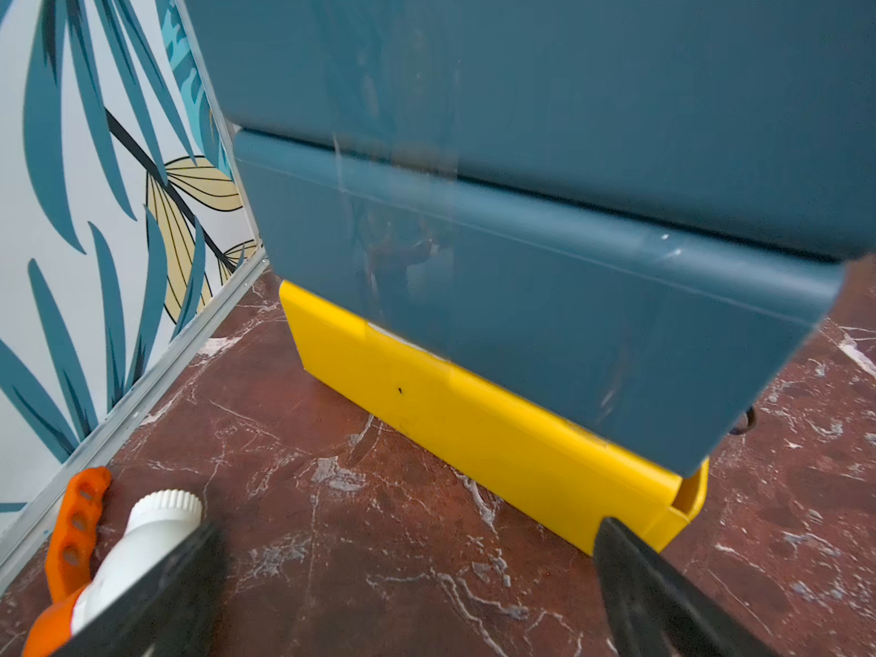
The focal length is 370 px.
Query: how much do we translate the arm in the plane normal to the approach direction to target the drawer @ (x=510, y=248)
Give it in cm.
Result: Right: 3.0 centimetres and up: 5.7 centimetres
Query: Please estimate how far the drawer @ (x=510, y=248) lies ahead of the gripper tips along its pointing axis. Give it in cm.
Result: 4.3 centimetres
